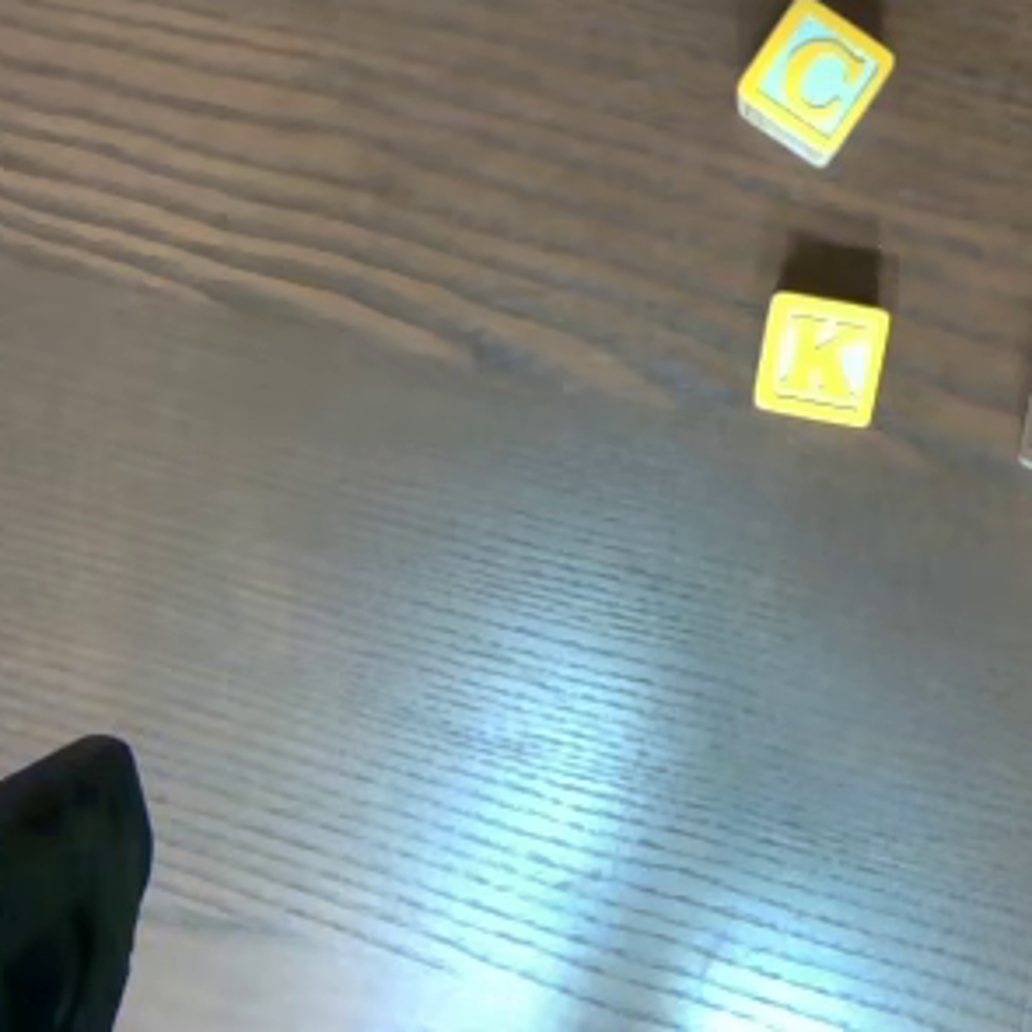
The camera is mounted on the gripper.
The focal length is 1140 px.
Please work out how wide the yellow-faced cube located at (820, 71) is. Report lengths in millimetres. About 30 millimetres, judging by the image.
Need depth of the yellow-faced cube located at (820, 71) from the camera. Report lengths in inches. Estimated at 11.2 inches.
